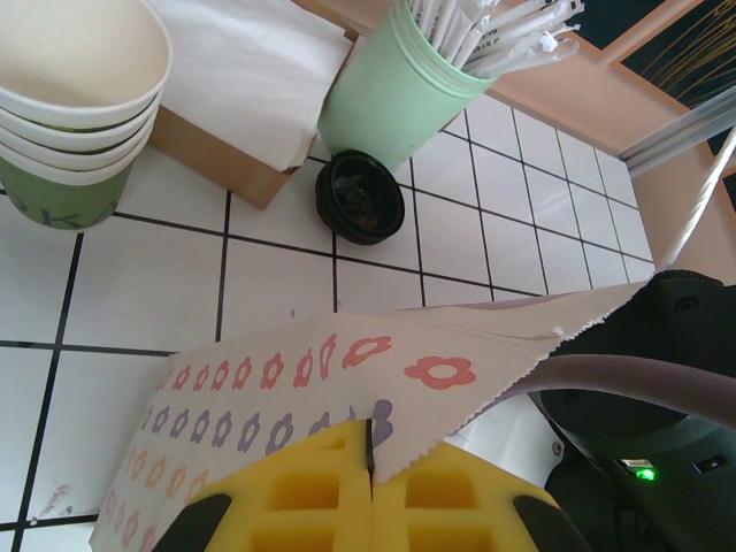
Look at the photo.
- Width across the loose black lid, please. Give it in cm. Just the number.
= 8.8
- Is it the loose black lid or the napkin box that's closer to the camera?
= napkin box
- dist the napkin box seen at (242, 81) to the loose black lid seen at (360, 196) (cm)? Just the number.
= 14.4
